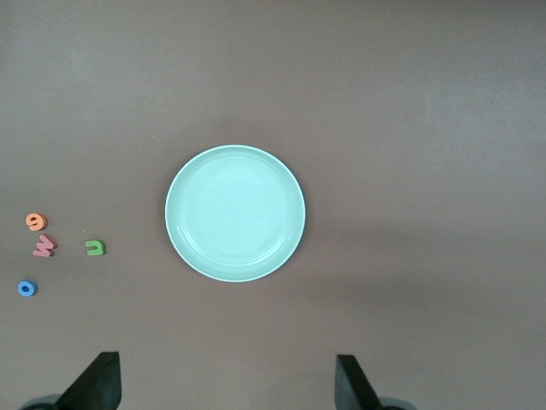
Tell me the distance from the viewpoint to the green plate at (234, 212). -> Estimated at 0.540 m.
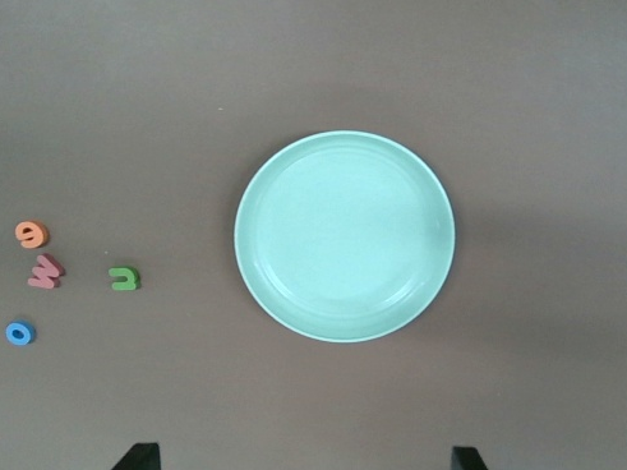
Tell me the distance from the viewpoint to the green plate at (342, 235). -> Estimated at 0.465 m.
